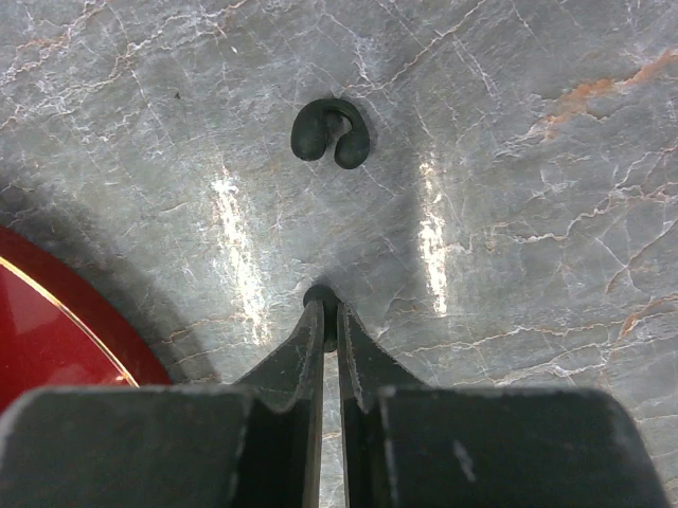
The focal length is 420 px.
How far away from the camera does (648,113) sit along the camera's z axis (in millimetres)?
136

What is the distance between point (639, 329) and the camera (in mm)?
158

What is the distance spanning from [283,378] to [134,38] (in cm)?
13.1

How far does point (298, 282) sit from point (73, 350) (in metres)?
0.106

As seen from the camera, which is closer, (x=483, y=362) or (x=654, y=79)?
(x=654, y=79)

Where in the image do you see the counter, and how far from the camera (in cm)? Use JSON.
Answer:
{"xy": [510, 212], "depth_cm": 14.9}

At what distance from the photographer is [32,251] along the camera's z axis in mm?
160

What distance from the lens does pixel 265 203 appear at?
0.513ft

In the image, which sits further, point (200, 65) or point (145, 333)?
point (145, 333)

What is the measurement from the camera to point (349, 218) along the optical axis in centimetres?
15.5

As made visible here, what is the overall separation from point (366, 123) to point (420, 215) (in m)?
0.038

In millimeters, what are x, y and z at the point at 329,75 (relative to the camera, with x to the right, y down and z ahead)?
(-2, -61, 141)

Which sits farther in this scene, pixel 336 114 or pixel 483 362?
pixel 483 362

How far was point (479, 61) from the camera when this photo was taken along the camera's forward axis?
0.445ft

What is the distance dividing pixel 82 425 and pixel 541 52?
0.155 m

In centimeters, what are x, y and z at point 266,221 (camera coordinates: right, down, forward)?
(-2.7, -1.3, 15.8)

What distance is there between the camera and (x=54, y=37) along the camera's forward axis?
0.145m

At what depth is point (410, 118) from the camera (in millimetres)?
143
